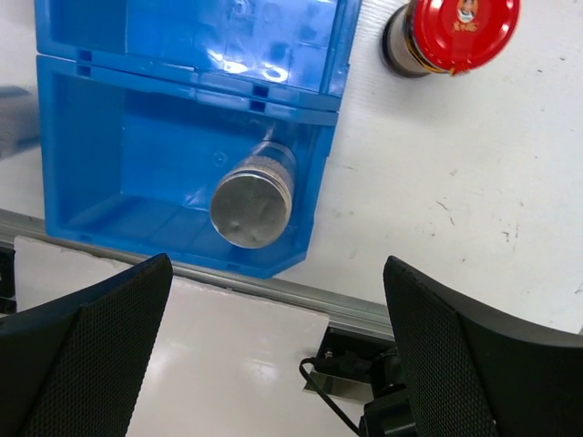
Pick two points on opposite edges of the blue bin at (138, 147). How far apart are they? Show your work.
Physical size ≈ 24.0 cm
Opposite edges: (42, 145), (316, 198)
Size in pixels = √((316 - 42)² + (198 - 145)²) = 279 px
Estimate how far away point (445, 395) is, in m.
0.090
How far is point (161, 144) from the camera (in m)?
0.394
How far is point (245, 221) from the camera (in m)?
0.258
